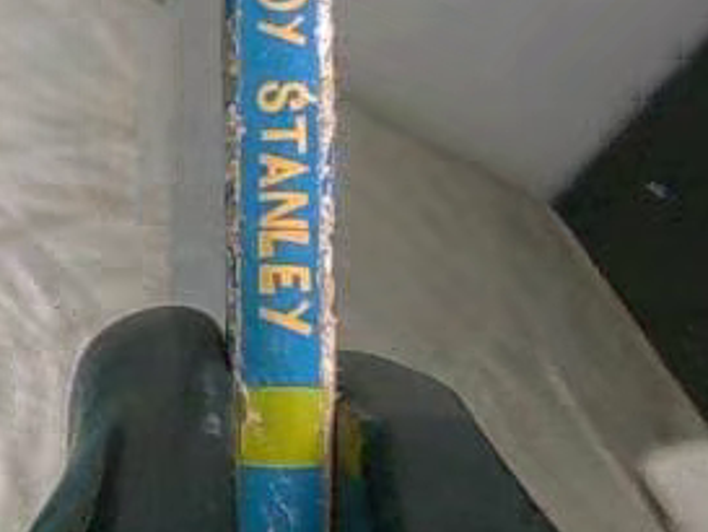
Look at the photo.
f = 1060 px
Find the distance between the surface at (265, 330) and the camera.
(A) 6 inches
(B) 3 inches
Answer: (B) 3 inches
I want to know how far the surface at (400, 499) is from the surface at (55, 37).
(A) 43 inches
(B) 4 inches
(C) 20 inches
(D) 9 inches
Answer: (A) 43 inches
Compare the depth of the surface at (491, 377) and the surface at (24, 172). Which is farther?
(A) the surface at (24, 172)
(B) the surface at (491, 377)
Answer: (B) the surface at (491, 377)
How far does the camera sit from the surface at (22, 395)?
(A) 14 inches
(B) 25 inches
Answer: (B) 25 inches
